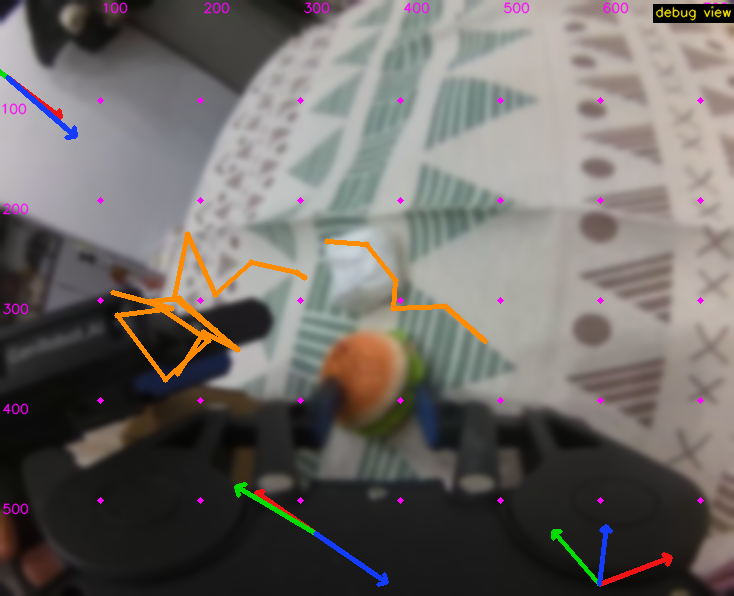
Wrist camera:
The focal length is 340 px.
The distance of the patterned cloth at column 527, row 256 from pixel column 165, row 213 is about 146.1 centimeters.
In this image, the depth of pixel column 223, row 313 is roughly 11.9 centimeters.
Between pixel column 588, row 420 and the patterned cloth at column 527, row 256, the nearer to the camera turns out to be pixel column 588, row 420.
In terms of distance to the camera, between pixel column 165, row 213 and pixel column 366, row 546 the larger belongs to pixel column 165, row 213.
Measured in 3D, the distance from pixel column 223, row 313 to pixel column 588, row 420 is 15.6 centimeters.
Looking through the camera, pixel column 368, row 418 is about 13.3 centimeters away.
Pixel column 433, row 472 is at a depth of 15.4 centimeters.
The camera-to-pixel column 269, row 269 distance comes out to 29.5 centimeters.
